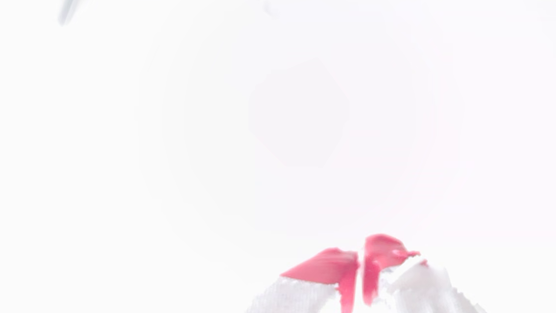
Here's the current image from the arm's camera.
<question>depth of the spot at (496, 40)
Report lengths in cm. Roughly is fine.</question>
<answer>25</answer>
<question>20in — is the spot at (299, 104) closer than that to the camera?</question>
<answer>yes</answer>
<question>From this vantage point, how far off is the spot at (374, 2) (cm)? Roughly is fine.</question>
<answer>24</answer>
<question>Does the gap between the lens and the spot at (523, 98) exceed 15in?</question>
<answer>no</answer>
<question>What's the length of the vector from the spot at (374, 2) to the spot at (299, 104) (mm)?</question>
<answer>54</answer>
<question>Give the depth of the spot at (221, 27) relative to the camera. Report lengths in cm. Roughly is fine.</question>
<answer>24</answer>
